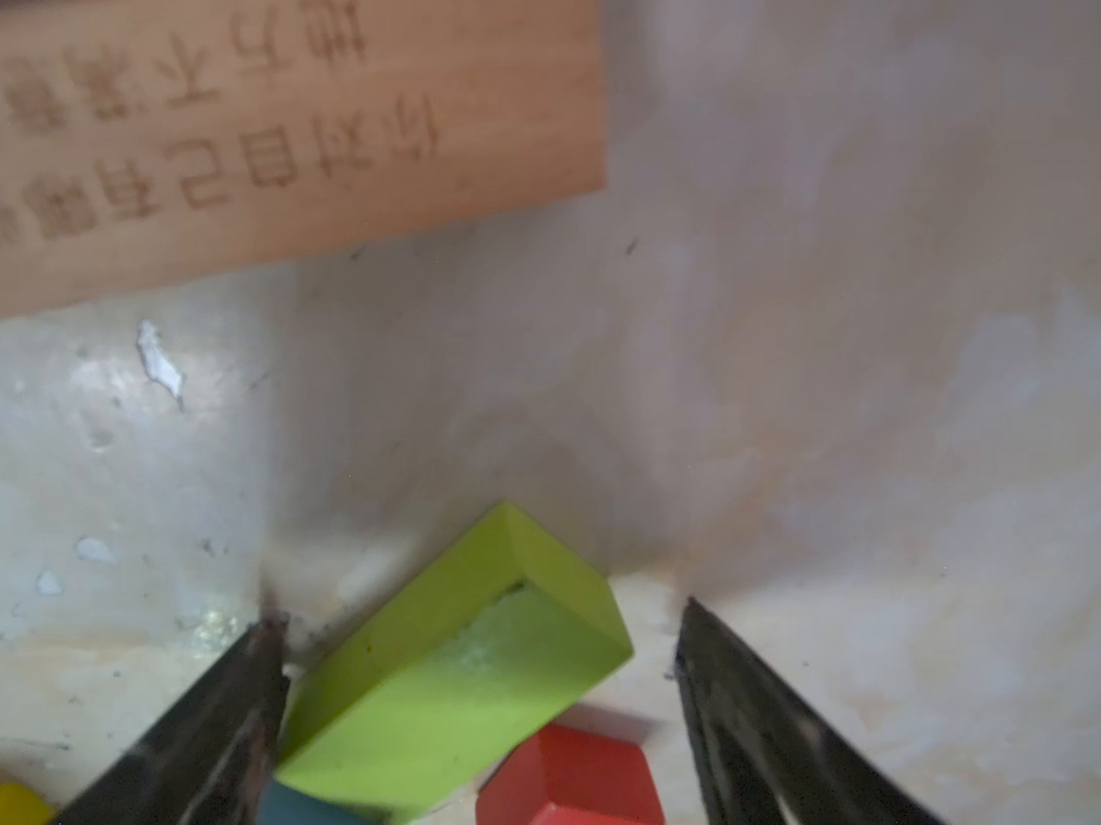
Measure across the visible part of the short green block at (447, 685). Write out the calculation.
Actual size ≈ 3.4 cm
Edge pixels: (380, 609), (506, 752)
Size in pixels = √((506 − 380)² + (752 − 609)²) = 191 px
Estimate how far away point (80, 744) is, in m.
0.103
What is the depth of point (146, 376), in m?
0.073
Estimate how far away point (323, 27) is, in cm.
4.7
